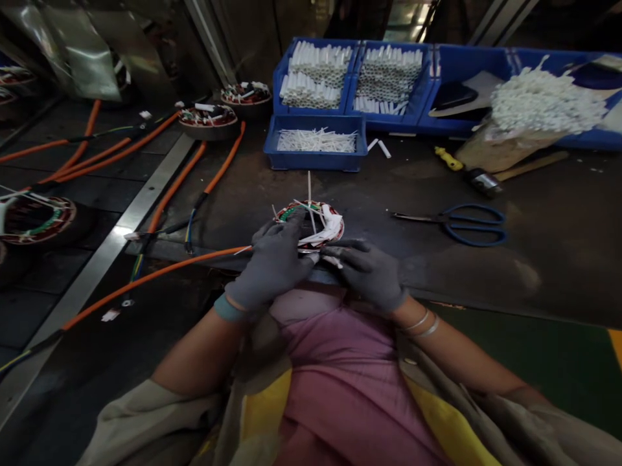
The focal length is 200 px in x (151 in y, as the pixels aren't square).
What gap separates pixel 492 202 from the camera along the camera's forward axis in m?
0.402

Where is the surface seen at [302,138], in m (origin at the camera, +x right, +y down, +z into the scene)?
(-0.018, -0.268, 0.433)

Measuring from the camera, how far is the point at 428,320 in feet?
0.911

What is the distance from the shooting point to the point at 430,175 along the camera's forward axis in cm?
41.8

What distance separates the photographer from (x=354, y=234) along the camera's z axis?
371 mm

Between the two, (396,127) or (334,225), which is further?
(396,127)

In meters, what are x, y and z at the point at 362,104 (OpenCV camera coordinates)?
(0.127, -0.420, 0.495)

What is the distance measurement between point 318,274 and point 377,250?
122 millimetres

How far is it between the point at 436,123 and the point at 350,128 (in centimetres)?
17.8

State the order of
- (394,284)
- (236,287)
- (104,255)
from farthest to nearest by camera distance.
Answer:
1. (104,255)
2. (394,284)
3. (236,287)

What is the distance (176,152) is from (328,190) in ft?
1.230

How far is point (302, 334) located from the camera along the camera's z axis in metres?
0.362

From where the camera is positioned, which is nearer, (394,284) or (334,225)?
(394,284)

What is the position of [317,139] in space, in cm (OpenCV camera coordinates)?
(1.4, -26.5, 43.1)

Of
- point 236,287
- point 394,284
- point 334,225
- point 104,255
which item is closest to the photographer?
point 236,287

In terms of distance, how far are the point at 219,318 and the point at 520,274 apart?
473mm

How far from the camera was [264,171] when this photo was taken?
443 mm

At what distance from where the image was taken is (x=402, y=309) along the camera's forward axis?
10.98 inches

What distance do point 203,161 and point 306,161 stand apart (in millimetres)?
243

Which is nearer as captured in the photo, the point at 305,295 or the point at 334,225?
the point at 334,225

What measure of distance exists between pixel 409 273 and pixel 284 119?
484 millimetres

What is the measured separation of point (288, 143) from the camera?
0.444 m

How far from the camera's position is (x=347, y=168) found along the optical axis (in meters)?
0.408
